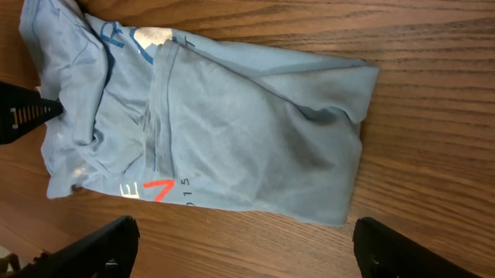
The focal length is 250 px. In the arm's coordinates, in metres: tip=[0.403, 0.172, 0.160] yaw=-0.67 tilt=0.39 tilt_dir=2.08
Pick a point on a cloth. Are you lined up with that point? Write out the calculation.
Cloth: at (206, 123)
Going straight down, the gripper lands at: (303, 135)
Error right in the image ≈ -0.093 m
Error up in the image ≈ 0.005 m
Image right, in the arm's axes = (cos(yaw), sin(yaw)) = (cos(-0.67), sin(-0.67)) = (0.784, -0.621)
Image up, in the arm's axes = (-sin(yaw), cos(yaw)) = (0.621, 0.784)
Move = error right × image right + error up × image up = -0.093 × (0.784, -0.621) + 0.005 × (0.621, 0.784) = (-0.070, 0.062) m
New position = tip + move = (0.403, 0.172) + (-0.070, 0.062) = (0.333, 0.234) m
Distance to move = √((-0.070)² + 0.062²) = 0.094 m
Lined up (within 0.02 m)? 0.094 ≥ 0.02, so no
